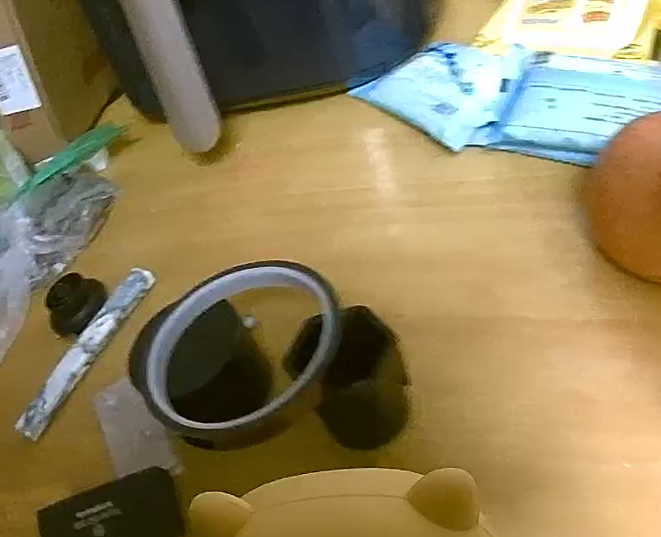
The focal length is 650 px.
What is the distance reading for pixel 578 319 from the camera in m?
0.284

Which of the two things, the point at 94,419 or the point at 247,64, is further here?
the point at 247,64

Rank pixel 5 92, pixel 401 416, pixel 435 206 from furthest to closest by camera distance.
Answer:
pixel 5 92 → pixel 435 206 → pixel 401 416

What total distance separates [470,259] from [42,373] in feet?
0.841

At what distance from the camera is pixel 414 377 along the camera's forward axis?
28.9cm

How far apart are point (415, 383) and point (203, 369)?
0.093m

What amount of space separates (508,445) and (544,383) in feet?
0.110

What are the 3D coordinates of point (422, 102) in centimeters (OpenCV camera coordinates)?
(5.7, -10.8, 40.9)

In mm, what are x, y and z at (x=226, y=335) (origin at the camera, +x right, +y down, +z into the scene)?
(-45, 28, 282)

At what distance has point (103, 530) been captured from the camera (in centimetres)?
25.8

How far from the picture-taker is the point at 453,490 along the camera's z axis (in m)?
0.106

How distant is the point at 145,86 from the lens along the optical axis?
492mm

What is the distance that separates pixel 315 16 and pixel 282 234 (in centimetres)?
16.0

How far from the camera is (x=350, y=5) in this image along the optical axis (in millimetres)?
425

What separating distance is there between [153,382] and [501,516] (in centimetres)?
15.0

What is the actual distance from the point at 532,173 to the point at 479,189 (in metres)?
0.033

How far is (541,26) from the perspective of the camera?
406mm

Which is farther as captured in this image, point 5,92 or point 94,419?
point 5,92

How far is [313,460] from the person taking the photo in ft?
0.899

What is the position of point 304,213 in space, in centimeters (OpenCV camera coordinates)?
(-1.6, -3.3, 39.2)

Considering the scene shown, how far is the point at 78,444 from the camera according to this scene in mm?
322

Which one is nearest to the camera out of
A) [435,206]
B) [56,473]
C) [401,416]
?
[401,416]
